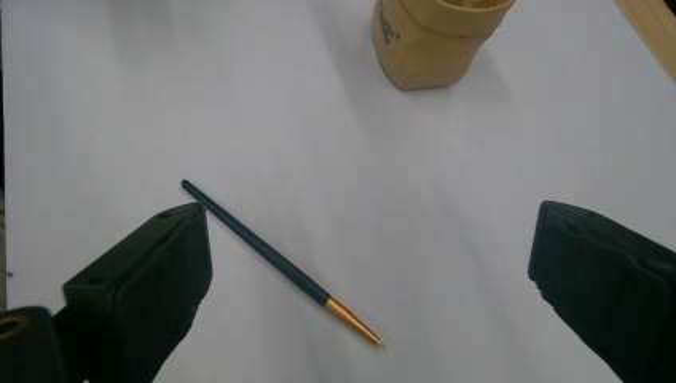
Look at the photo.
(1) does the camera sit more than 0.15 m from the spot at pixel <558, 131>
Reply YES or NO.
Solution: YES
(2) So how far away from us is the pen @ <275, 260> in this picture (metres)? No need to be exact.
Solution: 0.20 m
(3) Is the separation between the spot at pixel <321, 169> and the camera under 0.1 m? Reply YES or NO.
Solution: NO
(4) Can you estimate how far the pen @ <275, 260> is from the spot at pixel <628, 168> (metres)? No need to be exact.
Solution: 0.28 m
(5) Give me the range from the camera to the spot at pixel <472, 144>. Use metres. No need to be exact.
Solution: 0.25 m
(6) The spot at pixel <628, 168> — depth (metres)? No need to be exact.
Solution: 0.27 m
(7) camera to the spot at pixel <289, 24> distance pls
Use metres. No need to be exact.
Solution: 0.26 m
